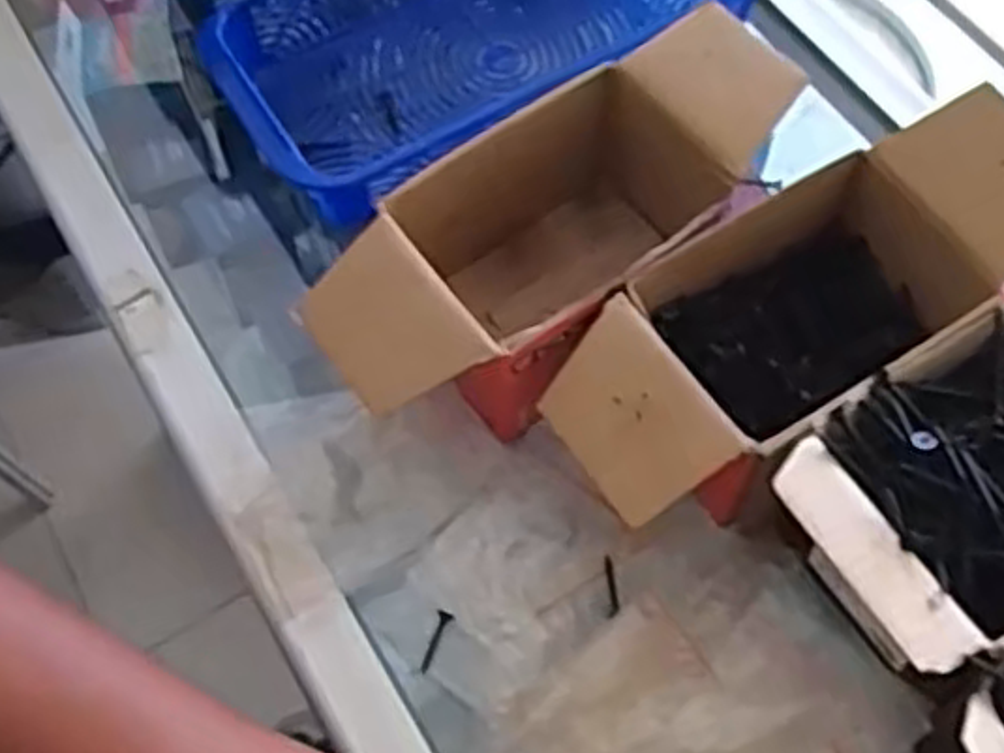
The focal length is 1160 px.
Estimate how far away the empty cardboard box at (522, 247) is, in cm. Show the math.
Edge pixels: (739, 20), (364, 408)
Physical size ≈ 22.4 cm
Size in pixels = √((739 − 364)² + (408 − 20)²) = 540 px
Distance from the camera = focal length × physical size ÷ size in pixels = 1160 × 22.4 ÷ 540 = 48.1 cm
